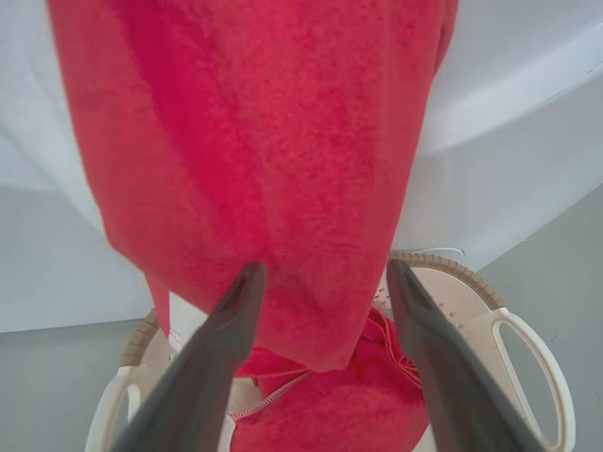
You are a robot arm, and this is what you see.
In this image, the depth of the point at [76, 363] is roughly 33.7 centimeters.
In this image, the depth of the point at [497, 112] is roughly 15.2 centimeters.
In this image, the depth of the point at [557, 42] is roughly 12.8 centimeters.
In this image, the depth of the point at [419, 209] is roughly 21.6 centimeters.
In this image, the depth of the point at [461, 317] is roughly 25.6 centimeters.
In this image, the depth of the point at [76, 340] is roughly 34.7 centimeters.
